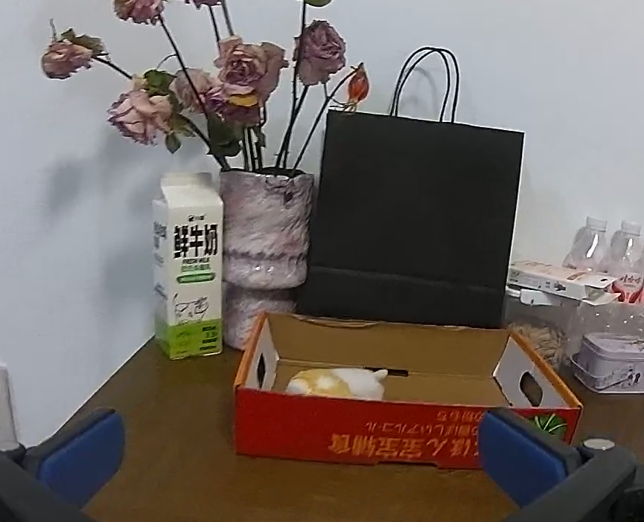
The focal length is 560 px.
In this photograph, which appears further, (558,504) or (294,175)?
(294,175)

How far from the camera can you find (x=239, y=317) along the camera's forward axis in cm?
73.0

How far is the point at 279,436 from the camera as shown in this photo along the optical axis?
482mm

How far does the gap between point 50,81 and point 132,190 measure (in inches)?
9.42

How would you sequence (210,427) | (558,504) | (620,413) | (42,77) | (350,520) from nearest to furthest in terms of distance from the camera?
(558,504) < (350,520) < (210,427) < (620,413) < (42,77)

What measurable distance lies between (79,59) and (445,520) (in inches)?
25.32

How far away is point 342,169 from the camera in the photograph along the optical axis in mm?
691

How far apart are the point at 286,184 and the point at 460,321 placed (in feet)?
0.93

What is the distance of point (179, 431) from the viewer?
52.1 cm

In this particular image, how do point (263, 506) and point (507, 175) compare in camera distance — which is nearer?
point (263, 506)

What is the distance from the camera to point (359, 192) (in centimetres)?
69.3

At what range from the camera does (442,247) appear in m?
0.69

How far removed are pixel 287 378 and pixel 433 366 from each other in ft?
0.63

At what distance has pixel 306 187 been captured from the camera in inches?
27.87

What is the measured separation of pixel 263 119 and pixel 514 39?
39.8 cm

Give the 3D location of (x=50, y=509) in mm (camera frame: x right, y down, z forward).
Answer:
(-40, 37, 70)

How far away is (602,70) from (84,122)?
80.7cm

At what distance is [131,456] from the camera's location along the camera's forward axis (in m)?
0.47

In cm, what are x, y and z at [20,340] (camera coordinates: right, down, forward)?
(-54.7, 14.3, 89.9)

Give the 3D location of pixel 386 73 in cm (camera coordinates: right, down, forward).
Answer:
(9.3, -26.7, 76.1)

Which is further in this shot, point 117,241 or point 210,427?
point 117,241

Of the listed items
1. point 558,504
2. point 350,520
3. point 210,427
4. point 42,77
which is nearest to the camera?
point 558,504

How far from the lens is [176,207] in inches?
25.59
